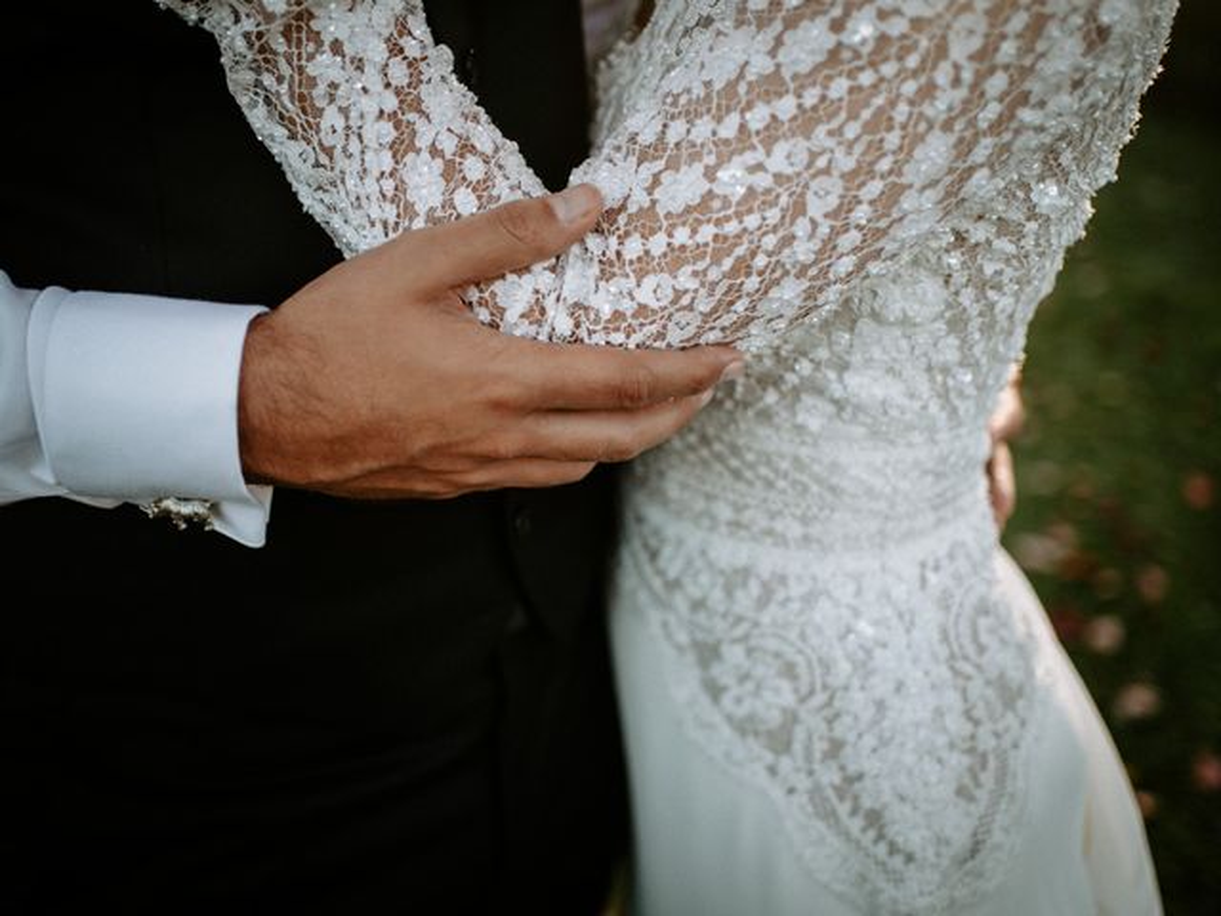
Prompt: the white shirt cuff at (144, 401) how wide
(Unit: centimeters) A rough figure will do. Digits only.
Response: 9

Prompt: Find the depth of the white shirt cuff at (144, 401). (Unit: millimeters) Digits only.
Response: 436

